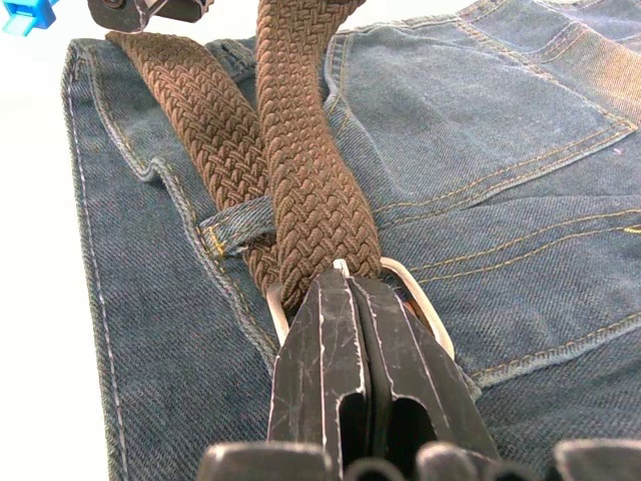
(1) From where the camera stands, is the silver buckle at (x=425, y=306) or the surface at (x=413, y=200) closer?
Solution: The silver buckle at (x=425, y=306).
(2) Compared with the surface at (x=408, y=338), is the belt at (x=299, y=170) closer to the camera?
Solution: No.
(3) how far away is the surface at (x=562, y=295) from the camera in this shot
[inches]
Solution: About 5.1 inches.
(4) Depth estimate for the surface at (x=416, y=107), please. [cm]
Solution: The surface at (x=416, y=107) sits about 20.2 centimetres away.
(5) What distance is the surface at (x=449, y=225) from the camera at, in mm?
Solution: I'd say 145 millimetres.
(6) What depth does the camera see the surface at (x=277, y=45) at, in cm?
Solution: The surface at (x=277, y=45) sits about 14.4 centimetres away.
